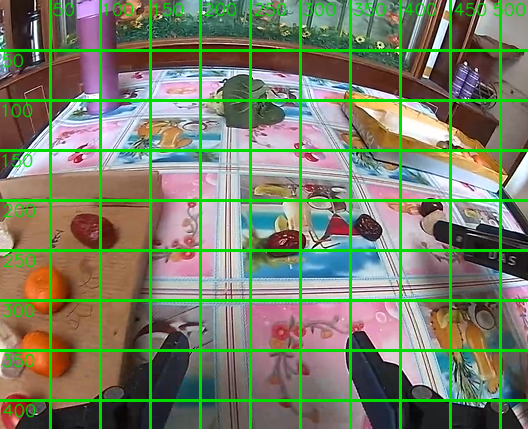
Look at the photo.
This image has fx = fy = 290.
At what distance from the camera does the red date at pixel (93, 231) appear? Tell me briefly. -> 19.0cm, roughly.
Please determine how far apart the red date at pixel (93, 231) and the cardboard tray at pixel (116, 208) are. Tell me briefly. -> My estimate is 5.3cm.
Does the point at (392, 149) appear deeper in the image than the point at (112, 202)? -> yes
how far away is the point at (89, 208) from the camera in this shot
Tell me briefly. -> Roughly 23.3cm.
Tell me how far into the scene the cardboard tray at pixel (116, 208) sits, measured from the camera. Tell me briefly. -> The camera is 23.9cm from the cardboard tray at pixel (116, 208).
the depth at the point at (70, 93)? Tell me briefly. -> 106.9cm from the camera.
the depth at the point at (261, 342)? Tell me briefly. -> 17.0cm from the camera.
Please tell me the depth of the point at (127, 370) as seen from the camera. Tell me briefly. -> Around 14.2cm.
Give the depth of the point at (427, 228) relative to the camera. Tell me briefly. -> Approximately 27.4cm.
